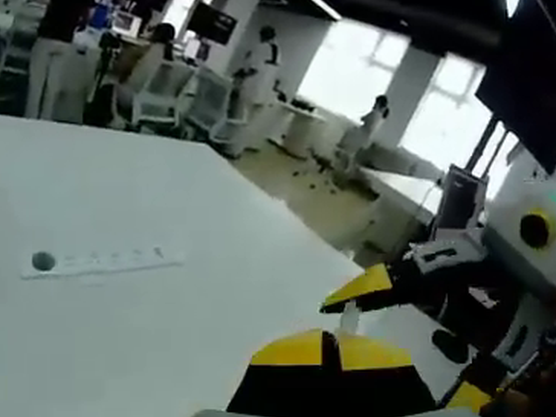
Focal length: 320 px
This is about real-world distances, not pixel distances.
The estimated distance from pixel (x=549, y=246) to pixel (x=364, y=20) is 230.5 inches.
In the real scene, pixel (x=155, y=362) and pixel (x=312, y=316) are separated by 12.1 inches, point to point.
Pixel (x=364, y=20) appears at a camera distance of 189.2 inches.
